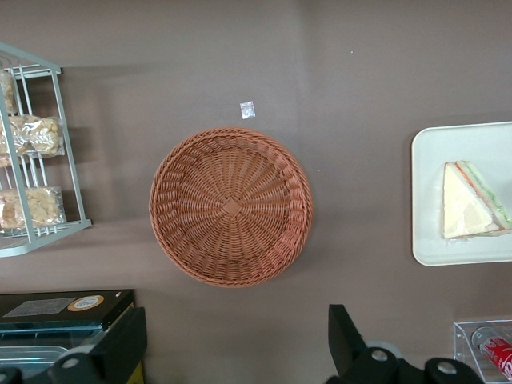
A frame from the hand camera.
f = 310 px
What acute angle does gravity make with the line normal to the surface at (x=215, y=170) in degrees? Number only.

1

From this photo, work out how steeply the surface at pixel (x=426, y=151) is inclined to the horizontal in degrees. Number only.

1

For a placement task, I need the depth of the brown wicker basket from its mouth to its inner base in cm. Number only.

4.7

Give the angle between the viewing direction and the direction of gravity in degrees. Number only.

8

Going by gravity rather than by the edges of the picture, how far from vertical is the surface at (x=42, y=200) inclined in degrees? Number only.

72

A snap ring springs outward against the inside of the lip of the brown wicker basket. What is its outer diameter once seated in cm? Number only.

27.4

